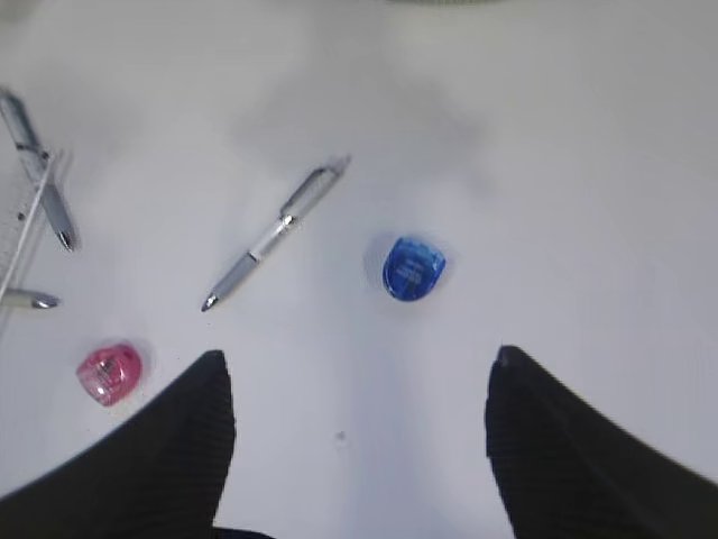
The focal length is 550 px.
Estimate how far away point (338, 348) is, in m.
0.38
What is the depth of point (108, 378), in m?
0.39
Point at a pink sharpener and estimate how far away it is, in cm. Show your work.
Pixel: (110, 373)
Edge pixels: (93, 353), (131, 391)
Apparent size = sqrt((131 - 93)**2 + (391 - 353)**2) = 54 px
Real size ~ 3.9 cm
Distance from the camera = focal length * real size / apparent size = 550 * 3.9 / 54 = 39.7 cm
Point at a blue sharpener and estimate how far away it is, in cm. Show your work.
Pixel: (411, 267)
Edge pixels: (387, 255), (436, 284)
Apparent size = sqrt((436 - 387)**2 + (284 - 255)**2) = 57 px
Real size ~ 3.7 cm
Distance from the camera = focal length * real size / apparent size = 550 * 3.7 / 57 = 35.7 cm
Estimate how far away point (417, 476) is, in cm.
37.1
